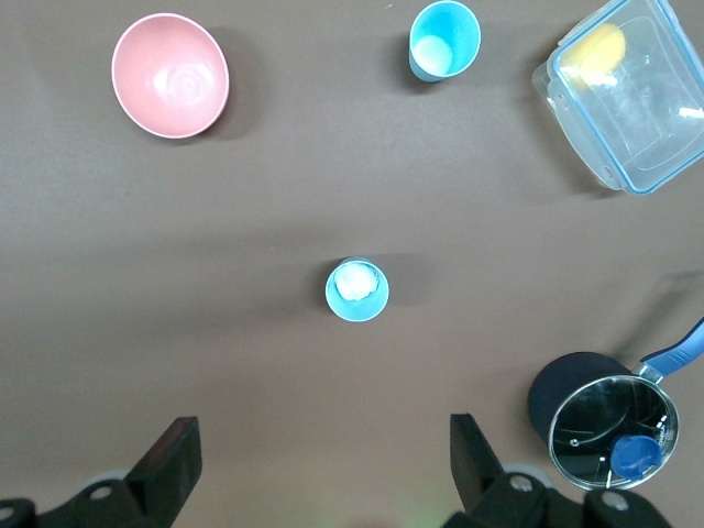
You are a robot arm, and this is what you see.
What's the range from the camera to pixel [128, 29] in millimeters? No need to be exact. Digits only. 521
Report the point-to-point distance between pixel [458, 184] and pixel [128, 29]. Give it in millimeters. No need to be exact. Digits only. 459
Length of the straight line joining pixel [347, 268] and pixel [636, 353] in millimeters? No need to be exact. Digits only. 446
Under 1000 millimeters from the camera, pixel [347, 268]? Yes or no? yes
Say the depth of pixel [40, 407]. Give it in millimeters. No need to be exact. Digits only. 640
